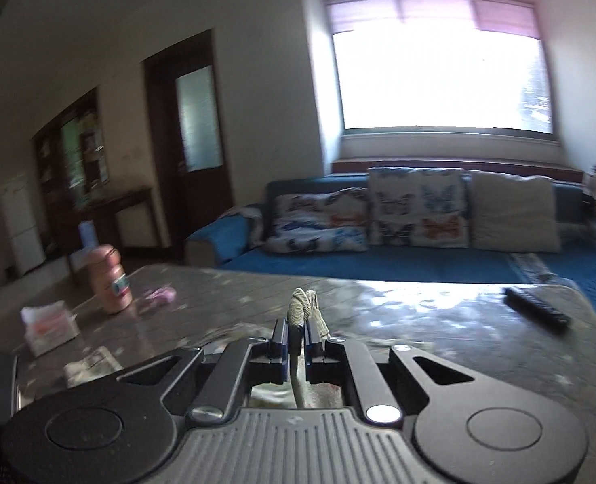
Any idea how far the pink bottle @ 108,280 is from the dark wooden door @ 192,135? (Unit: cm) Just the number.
251
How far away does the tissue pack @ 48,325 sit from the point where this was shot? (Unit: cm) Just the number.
44
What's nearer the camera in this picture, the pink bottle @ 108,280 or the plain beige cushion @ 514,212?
pink bottle
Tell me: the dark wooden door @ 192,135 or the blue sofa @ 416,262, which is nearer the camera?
blue sofa
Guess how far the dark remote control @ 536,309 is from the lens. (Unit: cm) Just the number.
40
